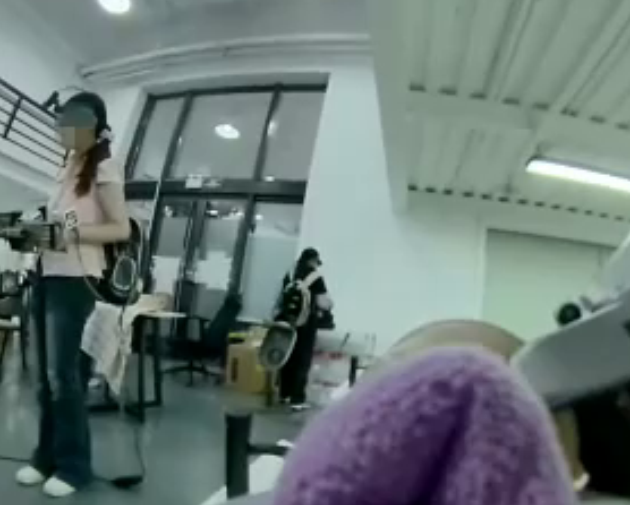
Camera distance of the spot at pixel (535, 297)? roughly 386 cm
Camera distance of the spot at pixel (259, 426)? roughly 244 cm
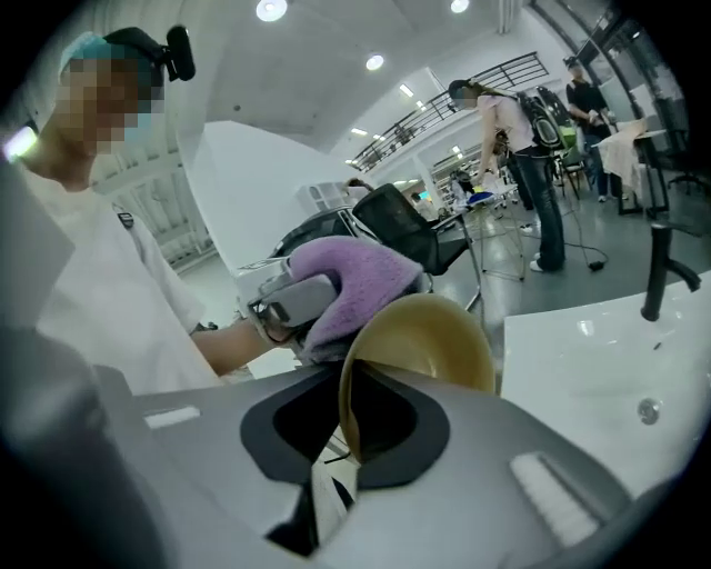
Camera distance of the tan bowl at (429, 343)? roughly 13 cm
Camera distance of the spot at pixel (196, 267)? roughly 300 cm
